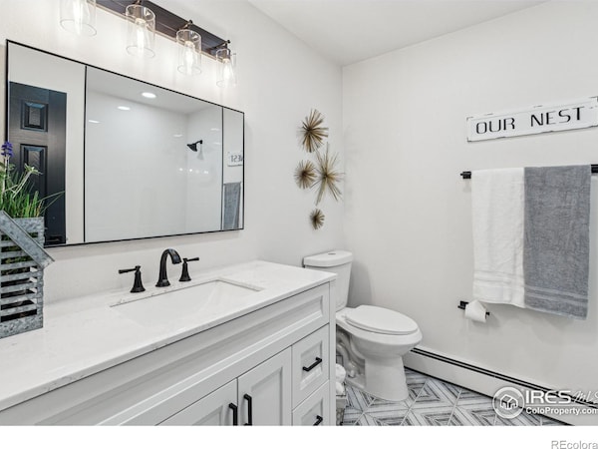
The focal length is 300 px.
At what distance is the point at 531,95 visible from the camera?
70.4 inches

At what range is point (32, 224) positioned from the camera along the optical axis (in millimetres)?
805

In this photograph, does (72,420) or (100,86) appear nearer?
(72,420)

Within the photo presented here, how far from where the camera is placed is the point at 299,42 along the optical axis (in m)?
2.12

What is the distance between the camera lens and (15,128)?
0.97m

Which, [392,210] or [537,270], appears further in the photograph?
[392,210]

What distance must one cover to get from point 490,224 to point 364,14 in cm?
149

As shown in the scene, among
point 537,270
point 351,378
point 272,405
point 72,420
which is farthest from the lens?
point 351,378

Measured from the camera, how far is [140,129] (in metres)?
1.27

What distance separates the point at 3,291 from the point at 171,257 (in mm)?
508

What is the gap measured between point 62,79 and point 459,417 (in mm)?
2481

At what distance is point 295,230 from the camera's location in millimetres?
2080

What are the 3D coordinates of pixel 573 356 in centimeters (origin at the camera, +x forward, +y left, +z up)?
(169, -151, -73)

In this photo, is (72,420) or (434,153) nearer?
(72,420)

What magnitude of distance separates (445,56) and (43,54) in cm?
221

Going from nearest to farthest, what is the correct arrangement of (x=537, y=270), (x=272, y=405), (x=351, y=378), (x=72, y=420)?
(x=72, y=420) → (x=272, y=405) → (x=537, y=270) → (x=351, y=378)

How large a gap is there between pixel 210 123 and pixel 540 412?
245 centimetres

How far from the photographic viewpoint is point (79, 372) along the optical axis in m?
0.62

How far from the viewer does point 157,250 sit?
135 centimetres

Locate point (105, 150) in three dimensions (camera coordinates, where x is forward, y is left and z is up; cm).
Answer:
(117, 75, 29)

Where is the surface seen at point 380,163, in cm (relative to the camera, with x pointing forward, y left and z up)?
(238, -63, 48)

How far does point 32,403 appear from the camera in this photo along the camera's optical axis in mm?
579

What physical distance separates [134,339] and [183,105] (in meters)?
1.08
